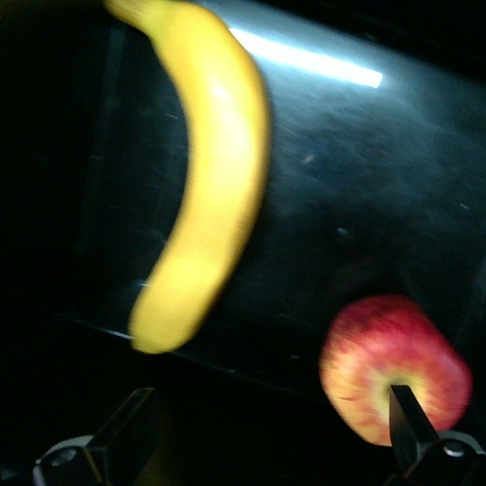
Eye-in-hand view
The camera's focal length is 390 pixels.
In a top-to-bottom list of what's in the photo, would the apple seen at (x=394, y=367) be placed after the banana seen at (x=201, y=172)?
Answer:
Yes.
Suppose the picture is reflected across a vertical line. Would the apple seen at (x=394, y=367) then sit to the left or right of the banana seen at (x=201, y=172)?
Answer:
Left.
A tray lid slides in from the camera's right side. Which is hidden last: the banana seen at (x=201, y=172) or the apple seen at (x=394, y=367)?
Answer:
The banana.
